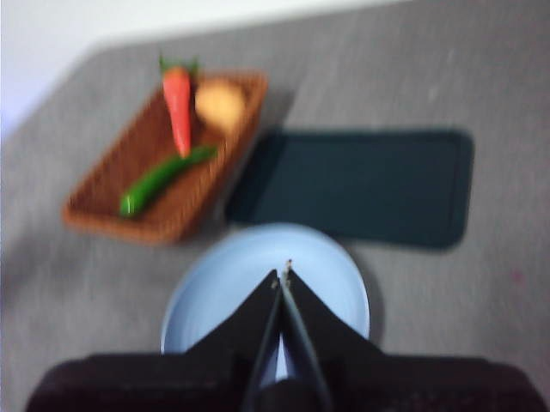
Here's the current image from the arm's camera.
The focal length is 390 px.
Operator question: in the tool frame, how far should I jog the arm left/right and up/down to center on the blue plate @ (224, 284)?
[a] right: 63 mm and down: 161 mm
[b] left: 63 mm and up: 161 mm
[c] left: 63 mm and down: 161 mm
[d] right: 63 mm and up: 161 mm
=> [c] left: 63 mm and down: 161 mm
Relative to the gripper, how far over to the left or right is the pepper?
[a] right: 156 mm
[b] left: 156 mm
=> [b] left: 156 mm
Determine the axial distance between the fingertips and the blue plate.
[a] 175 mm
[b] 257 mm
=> [b] 257 mm
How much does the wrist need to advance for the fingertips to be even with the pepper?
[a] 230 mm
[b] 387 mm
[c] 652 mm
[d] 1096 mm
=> [b] 387 mm
